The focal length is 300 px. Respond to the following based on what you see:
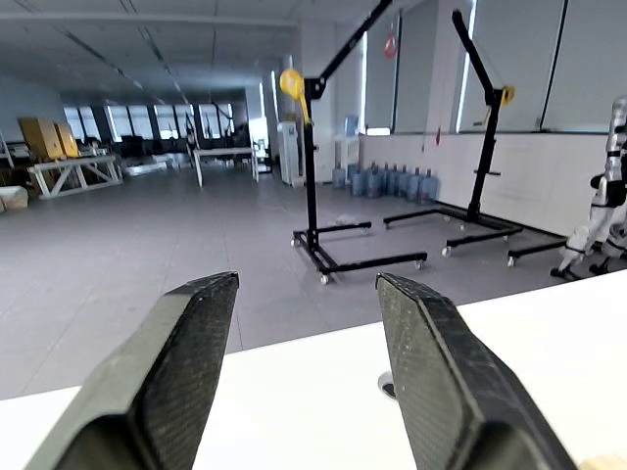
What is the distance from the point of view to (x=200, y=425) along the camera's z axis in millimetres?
69

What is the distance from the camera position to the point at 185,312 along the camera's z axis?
65mm

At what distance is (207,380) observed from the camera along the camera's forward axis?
73 millimetres

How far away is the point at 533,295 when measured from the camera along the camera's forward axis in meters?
0.576

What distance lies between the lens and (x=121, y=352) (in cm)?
5.6

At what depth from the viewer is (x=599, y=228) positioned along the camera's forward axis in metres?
1.753

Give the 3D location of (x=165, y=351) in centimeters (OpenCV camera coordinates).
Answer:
(-2.8, 1.8, 5.7)

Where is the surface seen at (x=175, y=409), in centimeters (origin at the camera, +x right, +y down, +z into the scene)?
(-2.7, 3.0, 5.9)

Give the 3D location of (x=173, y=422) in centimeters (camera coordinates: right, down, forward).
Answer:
(-2.7, 3.2, 5.8)

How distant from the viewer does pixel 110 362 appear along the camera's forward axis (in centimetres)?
5.5

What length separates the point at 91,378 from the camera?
0.053 m

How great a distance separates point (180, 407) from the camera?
6.1cm
